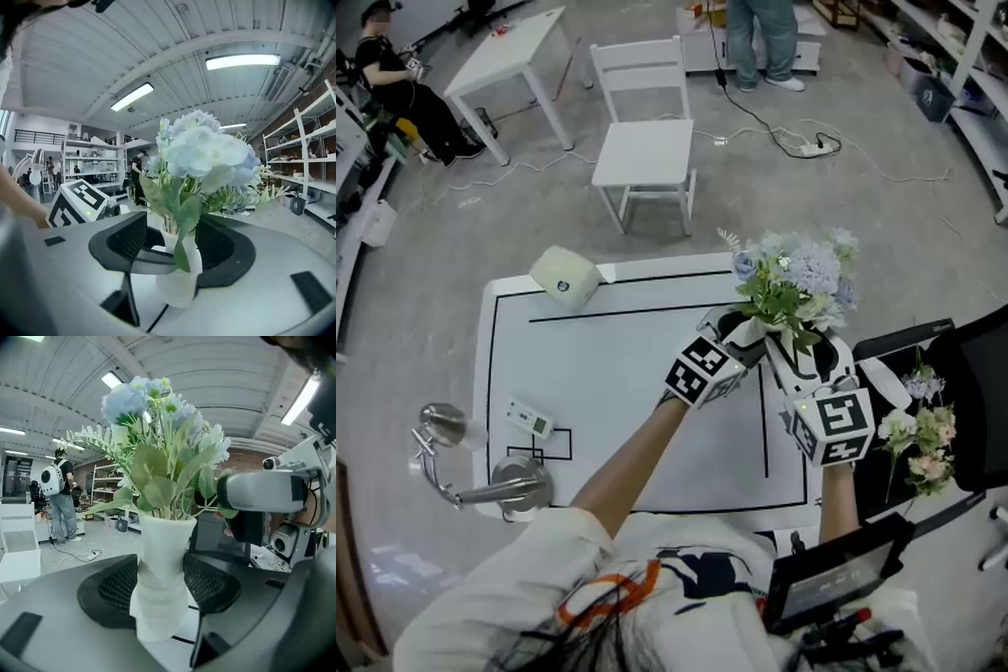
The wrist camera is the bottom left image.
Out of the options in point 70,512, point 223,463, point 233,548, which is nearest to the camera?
point 233,548

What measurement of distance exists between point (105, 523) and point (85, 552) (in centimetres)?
142.8

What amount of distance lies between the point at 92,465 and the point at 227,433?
5.58m

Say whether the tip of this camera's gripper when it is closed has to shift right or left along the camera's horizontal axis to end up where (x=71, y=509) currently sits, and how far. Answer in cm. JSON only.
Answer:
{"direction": "left", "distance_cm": 158.0}

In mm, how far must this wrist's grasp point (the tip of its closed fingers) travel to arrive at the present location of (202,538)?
690

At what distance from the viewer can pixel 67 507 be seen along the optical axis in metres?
1.14

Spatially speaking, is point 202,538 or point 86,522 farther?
point 86,522

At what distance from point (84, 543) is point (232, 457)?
3.79 m

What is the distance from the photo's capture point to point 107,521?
2.50 meters

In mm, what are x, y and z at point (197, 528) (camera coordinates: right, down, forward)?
(226, 189, 742)

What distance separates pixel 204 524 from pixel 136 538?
1.93 metres

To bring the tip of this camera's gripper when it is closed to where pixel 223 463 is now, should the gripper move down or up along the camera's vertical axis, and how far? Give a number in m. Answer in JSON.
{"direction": "up", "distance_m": 1.070}

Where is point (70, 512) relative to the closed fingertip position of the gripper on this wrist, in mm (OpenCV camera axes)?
(-1598, 90, 1080)

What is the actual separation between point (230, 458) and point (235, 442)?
0.44m

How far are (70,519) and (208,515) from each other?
201.7 cm

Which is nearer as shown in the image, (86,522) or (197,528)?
(197,528)

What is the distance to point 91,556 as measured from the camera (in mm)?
1132

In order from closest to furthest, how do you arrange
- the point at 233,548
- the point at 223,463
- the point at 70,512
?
1. the point at 233,548
2. the point at 70,512
3. the point at 223,463

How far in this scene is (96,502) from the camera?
3081 mm

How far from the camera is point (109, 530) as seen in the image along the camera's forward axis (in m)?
2.33

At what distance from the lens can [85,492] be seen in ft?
12.47

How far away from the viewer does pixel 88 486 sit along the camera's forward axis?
149.16 inches

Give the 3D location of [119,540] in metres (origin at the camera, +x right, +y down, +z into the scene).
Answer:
(-1.033, 0.793, 1.923)

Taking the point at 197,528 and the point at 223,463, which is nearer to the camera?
the point at 197,528

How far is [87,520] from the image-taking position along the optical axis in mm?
2576

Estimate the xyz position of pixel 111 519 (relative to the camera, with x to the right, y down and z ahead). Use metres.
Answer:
(-1.561, 0.429, 2.466)

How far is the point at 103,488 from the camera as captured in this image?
3.25 metres
